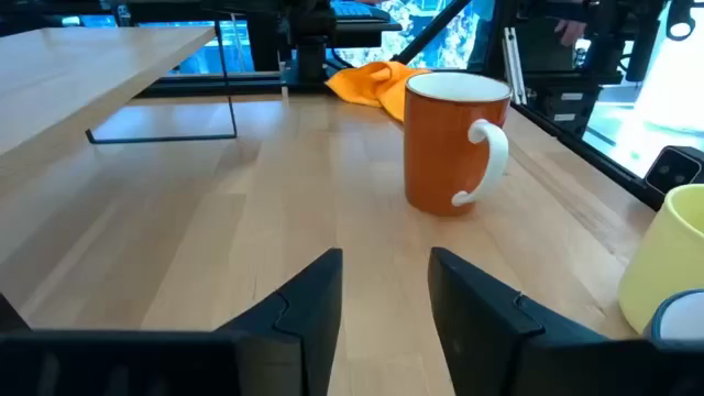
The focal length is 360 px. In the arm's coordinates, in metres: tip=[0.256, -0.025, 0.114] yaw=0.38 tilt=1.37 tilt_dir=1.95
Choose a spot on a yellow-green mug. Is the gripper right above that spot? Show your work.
Yellow-green mug: pixel (666, 267)
Going straight down, the gripper lands: below the image
Offset right in the image ≈ 0.171 m
Offset up in the image ≈ 0.073 m
Image right, in the arm's axes = (cos(yaw), sin(yaw)) = (cos(0.38), sin(0.38)) = (0.929, 0.371)
Image up, in the arm's axes = (-sin(yaw), cos(yaw)) = (-0.371, 0.929)
Move = offset right * image right + offset up * image up = 0.171 * (0.929, 0.371) + 0.073 * (-0.371, 0.929) = (0.132, 0.131) m
New position = tip + move = (0.256, -0.025) + (0.132, 0.131) = (0.388, 0.106) m
Length of the move = sqrt(0.132^2 + 0.131^2) = 0.186 m
Lined up (within 0.02 m)? 0.186 >= 0.02, so no
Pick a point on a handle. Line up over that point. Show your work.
Handle: pixel (482, 130)
Going straight down, the gripper lands: below the image
Offset right in the image ≈ 0.088 m
Offset up in the image ≈ 0.183 m
Image right, in the arm's axes = (cos(yaw), sin(yaw)) = (cos(0.38), sin(0.38)) = (0.929, 0.371)
Image up, in the arm's axes = (-sin(yaw), cos(yaw)) = (-0.371, 0.929)
Move = offset right * image right + offset up * image up = 0.088 * (0.929, 0.371) + 0.183 * (-0.371, 0.929) = (0.014, 0.203) m
New position = tip + move = (0.256, -0.025) + (0.014, 0.203) = (0.270, 0.178) m
Length of the move = sqrt(0.014^2 + 0.203^2) = 0.203 m
Lined up before moving (within 0.02 m)? 0.203 >= 0.02, so no
